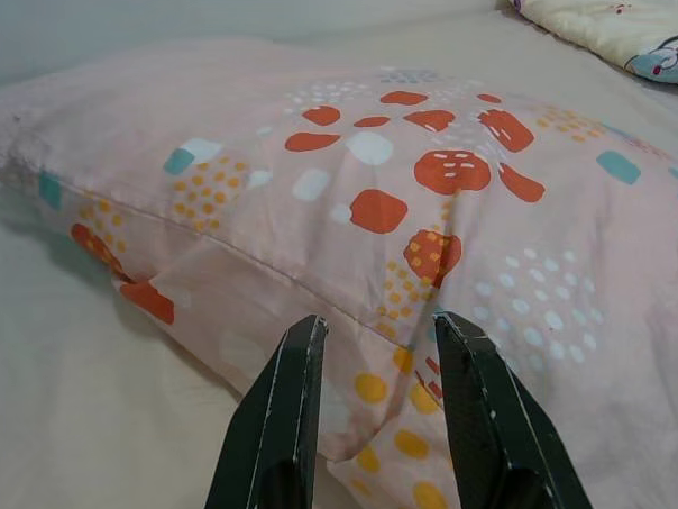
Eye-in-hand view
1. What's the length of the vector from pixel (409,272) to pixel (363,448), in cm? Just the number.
8.6
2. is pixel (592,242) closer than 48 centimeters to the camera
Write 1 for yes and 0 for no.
1
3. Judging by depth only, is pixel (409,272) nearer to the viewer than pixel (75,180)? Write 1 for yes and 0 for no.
1
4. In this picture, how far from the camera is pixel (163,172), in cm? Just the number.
30.7
